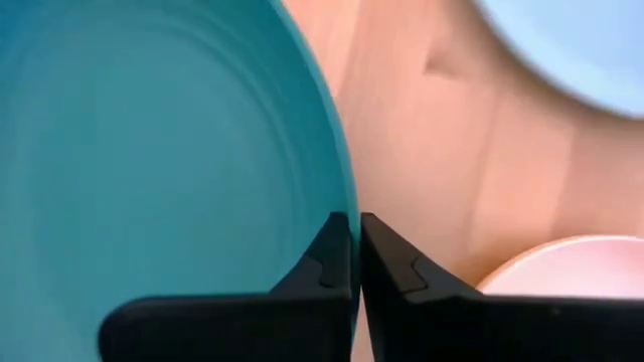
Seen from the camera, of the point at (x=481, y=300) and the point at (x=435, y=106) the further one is the point at (x=435, y=106).
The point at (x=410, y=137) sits 193 millimeters from the camera.
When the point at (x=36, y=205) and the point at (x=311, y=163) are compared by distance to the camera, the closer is the point at (x=311, y=163).
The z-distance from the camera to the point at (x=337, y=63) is 195 millimeters.
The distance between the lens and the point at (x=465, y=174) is 192 millimeters.
